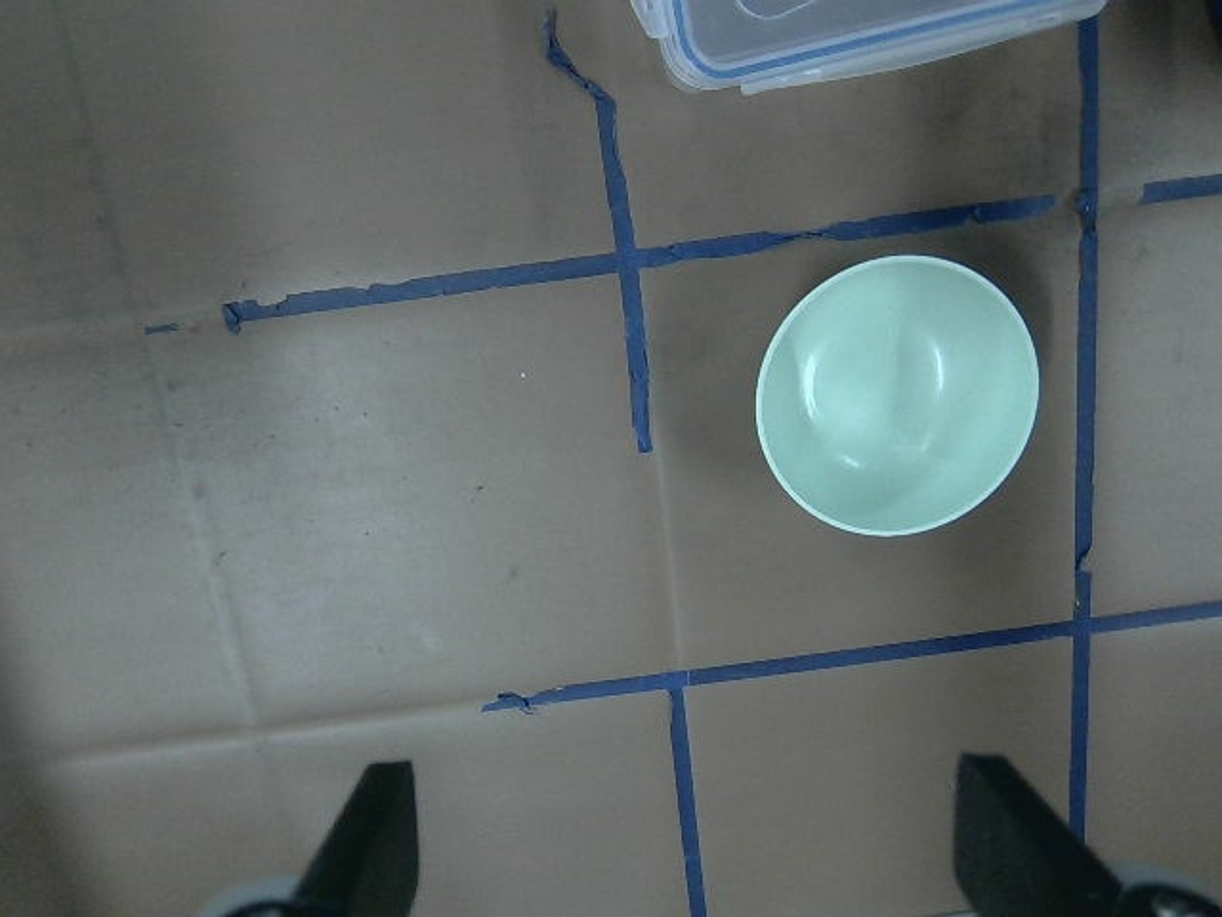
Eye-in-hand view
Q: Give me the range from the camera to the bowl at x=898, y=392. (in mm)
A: 468
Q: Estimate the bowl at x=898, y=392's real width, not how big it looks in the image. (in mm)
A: 132
